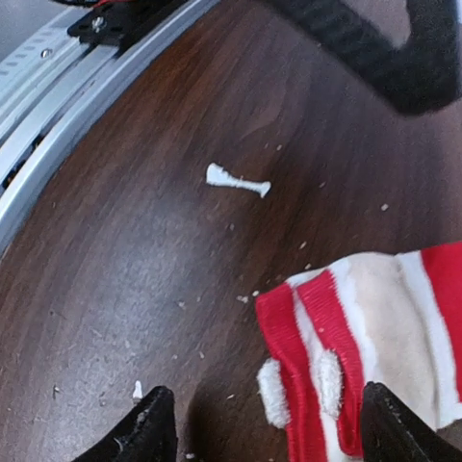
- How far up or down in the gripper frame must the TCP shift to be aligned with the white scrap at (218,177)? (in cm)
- 4.8 cm up
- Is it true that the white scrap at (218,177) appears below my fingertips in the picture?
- No
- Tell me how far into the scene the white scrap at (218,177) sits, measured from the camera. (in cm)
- 15.4 cm
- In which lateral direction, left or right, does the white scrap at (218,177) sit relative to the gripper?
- Left
